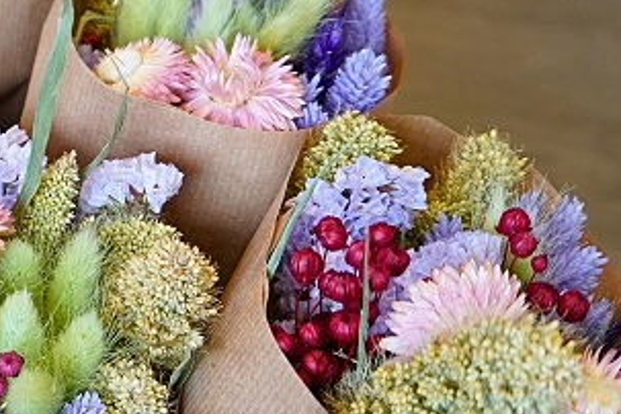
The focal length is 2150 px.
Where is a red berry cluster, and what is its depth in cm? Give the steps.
Location: (343, 290)
Opposite edges: (302, 378), (374, 224)
Apparent size = √((374 − 302)² + (378 − 224)²) = 170 px
Real size ≈ 5.6 cm
Distance from the camera = focal length × real size / apparent size = 2150 × 5.6 / 170 = 70.8 cm
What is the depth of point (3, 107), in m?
0.88
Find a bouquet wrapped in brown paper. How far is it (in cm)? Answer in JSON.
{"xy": [17, 351], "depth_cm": 69.3}
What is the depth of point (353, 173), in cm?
73.7
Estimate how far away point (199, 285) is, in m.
0.71
